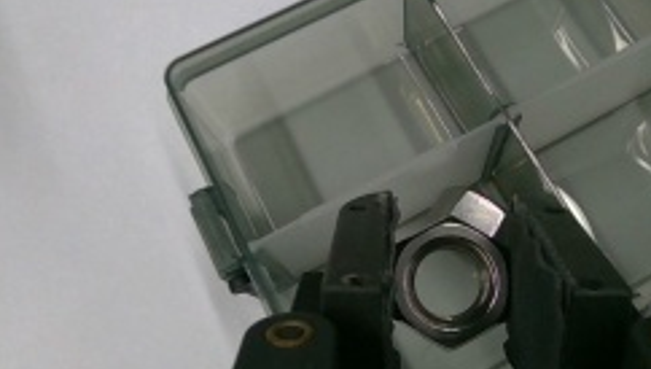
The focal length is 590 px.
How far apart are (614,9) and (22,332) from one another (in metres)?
0.20

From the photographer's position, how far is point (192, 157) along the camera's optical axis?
18.0 centimetres

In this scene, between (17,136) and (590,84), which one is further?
(17,136)

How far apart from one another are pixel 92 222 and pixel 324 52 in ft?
0.27

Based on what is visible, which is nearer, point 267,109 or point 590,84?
point 590,84

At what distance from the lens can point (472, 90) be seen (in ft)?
0.46

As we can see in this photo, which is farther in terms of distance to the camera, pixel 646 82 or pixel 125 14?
pixel 125 14

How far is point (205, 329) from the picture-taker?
0.533 ft

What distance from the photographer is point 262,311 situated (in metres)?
0.16

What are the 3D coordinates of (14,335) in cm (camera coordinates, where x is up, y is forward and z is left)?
(-4.2, 17.0, 8.5)

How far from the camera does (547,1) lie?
0.18m

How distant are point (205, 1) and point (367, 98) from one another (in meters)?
0.07

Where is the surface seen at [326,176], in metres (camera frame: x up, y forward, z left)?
(0.002, 0.172, -0.001)

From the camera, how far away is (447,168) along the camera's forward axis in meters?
0.14

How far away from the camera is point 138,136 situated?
18.5 centimetres

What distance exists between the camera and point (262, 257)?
0.413 ft

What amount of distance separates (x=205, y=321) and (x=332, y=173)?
54mm

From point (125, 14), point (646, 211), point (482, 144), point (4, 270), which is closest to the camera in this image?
point (482, 144)

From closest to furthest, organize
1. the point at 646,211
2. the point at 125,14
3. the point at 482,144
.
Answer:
1. the point at 482,144
2. the point at 646,211
3. the point at 125,14

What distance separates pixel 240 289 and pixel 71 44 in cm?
11.1

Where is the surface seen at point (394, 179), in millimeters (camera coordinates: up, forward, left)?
(1, 126, -15)

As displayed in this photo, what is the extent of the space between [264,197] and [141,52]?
6.5 centimetres

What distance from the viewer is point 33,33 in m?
0.20
